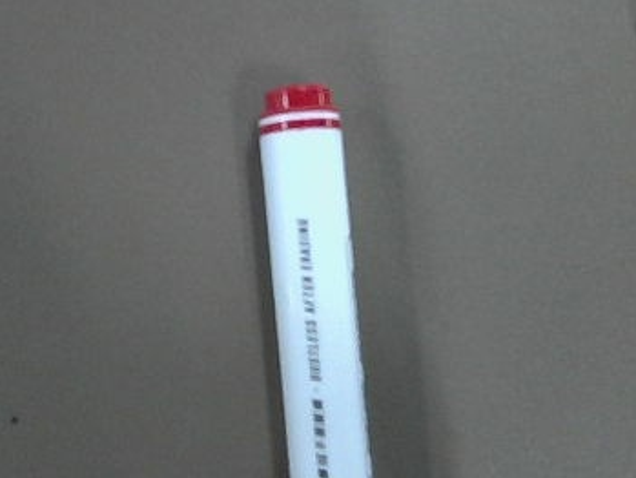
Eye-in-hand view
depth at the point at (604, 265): 17 centimetres
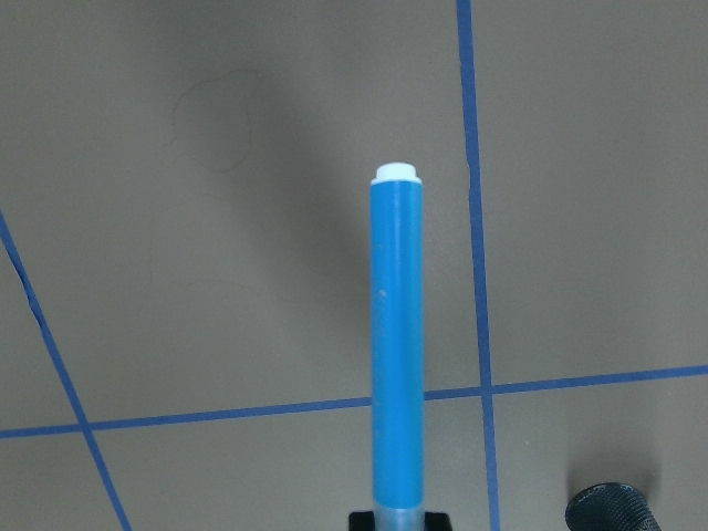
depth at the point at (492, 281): 43 centimetres
